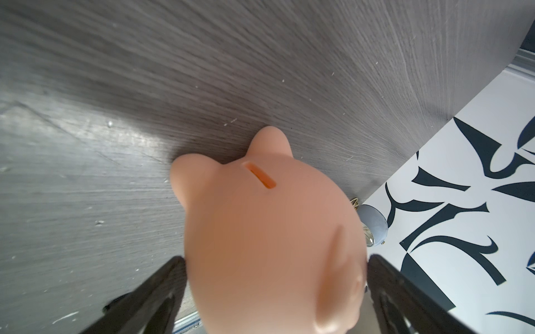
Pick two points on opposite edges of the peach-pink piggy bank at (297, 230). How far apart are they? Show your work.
True span ≈ 8.7 cm
Edges: (184, 252), (359, 219)
Apparent span = √((359 − 184)² + (252 − 219)²) = 178 px
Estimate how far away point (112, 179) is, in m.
0.10
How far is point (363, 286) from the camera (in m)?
0.09
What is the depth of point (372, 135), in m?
0.26
